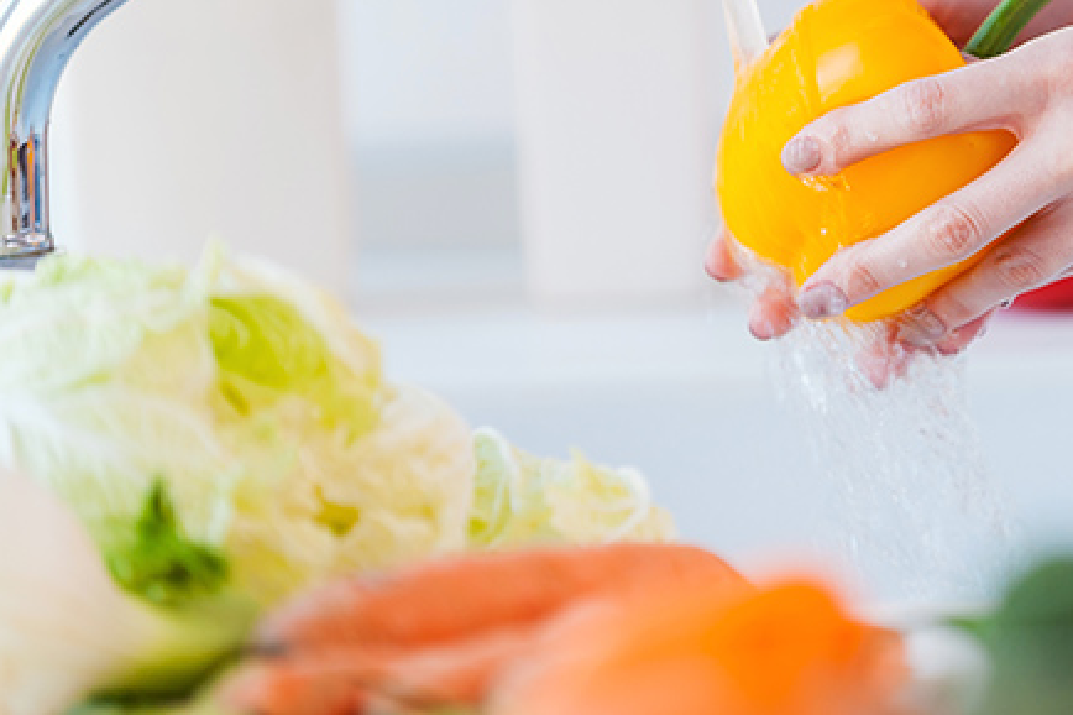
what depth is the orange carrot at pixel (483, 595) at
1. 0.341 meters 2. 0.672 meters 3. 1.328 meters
2
